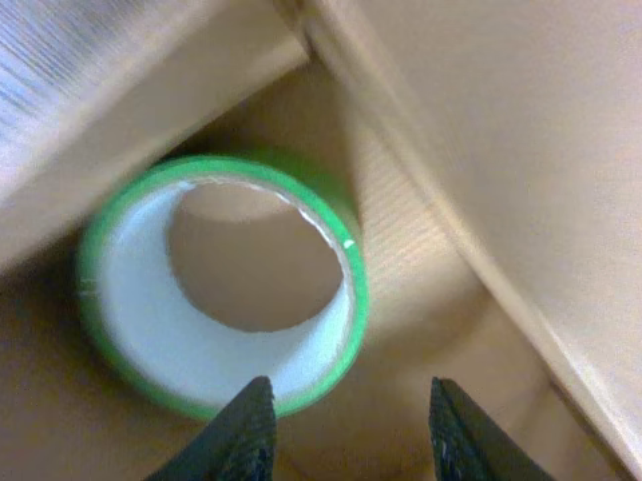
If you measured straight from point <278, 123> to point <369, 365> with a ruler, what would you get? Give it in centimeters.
11.5 centimeters.
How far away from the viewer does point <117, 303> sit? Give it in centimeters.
14.6 centimeters.
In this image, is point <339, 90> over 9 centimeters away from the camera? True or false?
True.
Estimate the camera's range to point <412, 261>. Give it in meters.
0.185 meters.
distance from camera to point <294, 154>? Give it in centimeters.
17.3 centimeters.
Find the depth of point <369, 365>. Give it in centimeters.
20.2 centimeters.
